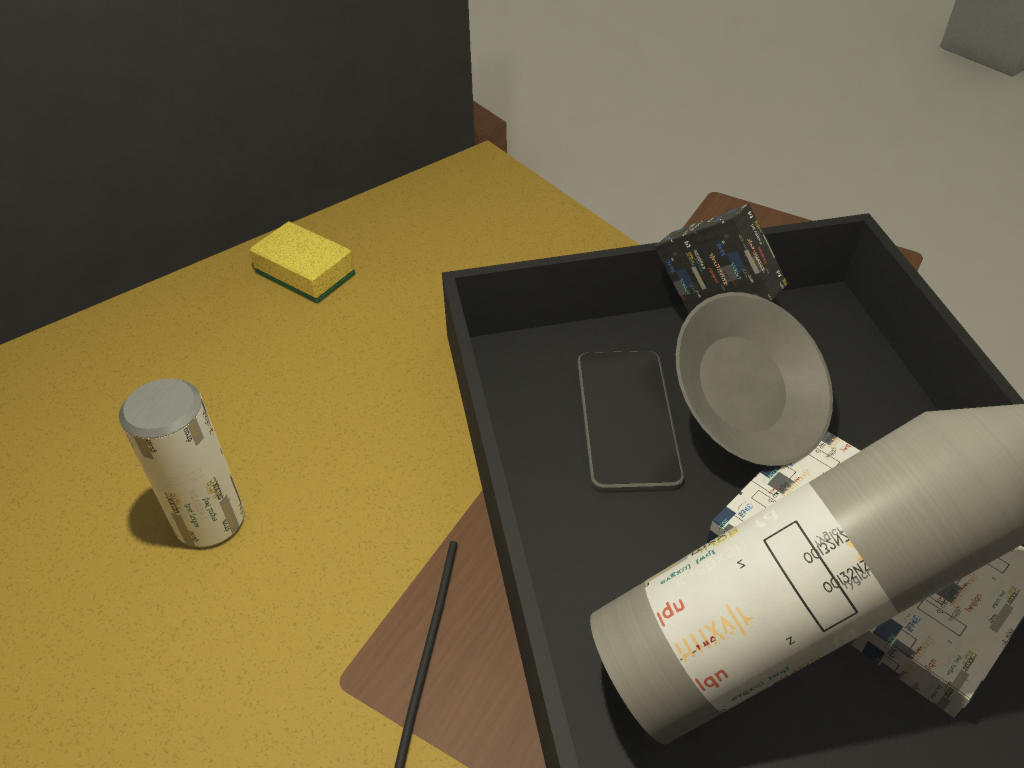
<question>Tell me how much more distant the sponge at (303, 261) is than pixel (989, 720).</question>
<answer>28.9 centimeters</answer>
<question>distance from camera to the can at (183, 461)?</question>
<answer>59.9 centimeters</answer>
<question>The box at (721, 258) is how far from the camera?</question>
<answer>73.2 centimeters</answer>
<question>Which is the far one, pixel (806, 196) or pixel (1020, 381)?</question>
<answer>pixel (806, 196)</answer>
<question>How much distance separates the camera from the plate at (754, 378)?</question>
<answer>71.5 centimeters</answer>
